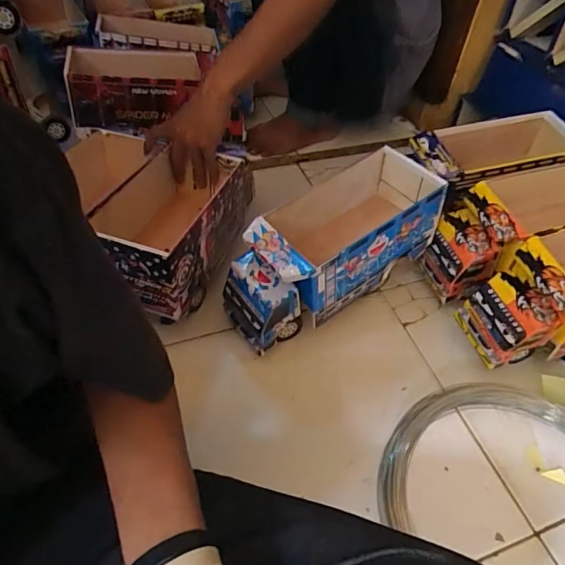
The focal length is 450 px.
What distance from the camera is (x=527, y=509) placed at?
1.840ft

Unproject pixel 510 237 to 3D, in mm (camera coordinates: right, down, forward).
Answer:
(326, -64, 650)

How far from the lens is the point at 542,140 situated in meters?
0.818

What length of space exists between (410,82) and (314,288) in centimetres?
60.9

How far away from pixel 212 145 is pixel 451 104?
635 millimetres

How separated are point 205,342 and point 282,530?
381 mm

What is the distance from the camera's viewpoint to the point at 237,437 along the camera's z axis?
2.002 ft

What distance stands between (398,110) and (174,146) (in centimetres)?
58.1

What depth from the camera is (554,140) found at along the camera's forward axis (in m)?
0.806

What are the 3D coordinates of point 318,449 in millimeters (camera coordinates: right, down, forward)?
(47, 218, 595)

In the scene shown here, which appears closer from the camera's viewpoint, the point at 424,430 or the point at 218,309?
the point at 424,430

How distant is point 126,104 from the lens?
85.5 cm

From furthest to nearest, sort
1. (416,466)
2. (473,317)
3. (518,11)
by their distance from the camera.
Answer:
(518,11), (473,317), (416,466)

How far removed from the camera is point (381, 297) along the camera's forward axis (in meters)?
0.769

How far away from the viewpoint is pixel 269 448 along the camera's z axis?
1.970ft

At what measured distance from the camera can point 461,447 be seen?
23.97 inches

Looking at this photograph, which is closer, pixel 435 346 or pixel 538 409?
pixel 538 409

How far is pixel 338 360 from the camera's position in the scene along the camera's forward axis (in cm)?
67.4

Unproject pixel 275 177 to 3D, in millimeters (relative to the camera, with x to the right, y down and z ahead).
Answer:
(-16, -237, 1024)

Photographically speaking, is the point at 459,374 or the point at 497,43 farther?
the point at 497,43

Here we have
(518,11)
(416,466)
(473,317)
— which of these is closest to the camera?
(416,466)

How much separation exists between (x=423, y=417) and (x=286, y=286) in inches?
10.47

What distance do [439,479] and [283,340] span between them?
0.914 ft
